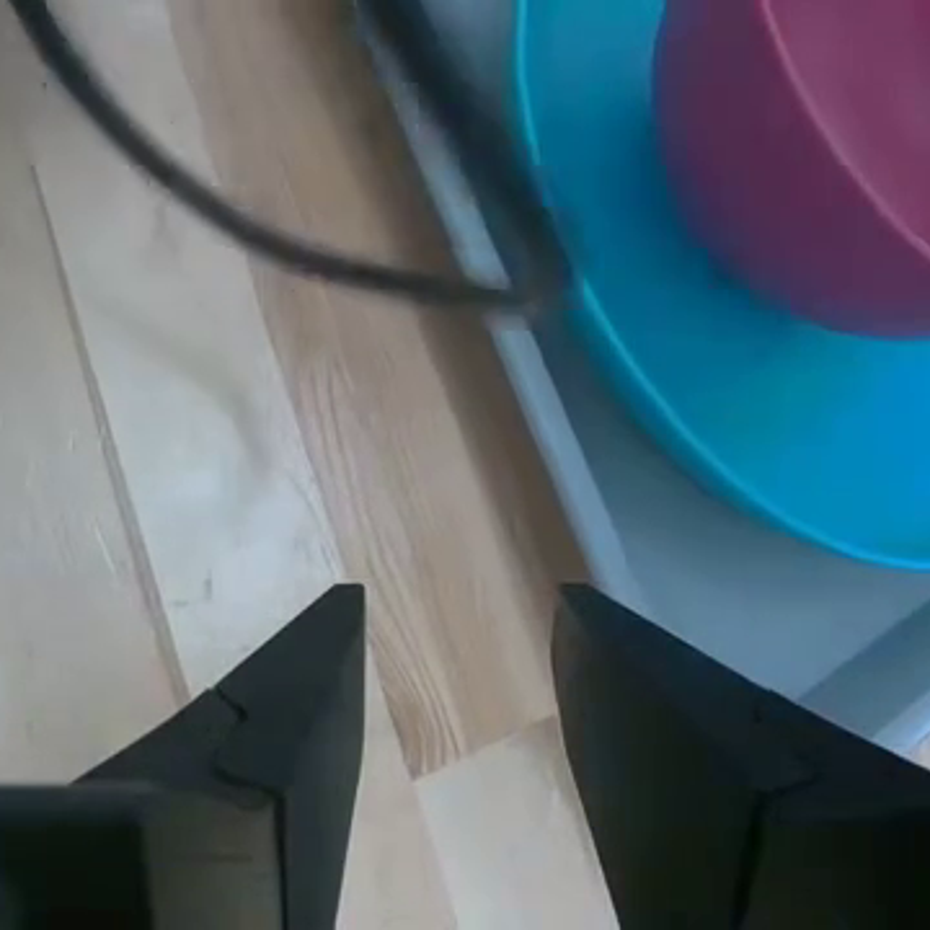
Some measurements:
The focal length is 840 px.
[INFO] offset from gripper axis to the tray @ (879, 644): Right: 15.1 centimetres, down: 9.2 centimetres
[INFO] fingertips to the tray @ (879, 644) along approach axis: 13.9 centimetres
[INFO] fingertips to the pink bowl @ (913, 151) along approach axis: 19.9 centimetres
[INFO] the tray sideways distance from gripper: Right: 15.1 centimetres
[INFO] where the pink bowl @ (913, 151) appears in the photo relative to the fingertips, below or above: Above
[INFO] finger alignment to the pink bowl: Right: 16.5 centimetres, up: 5.8 centimetres
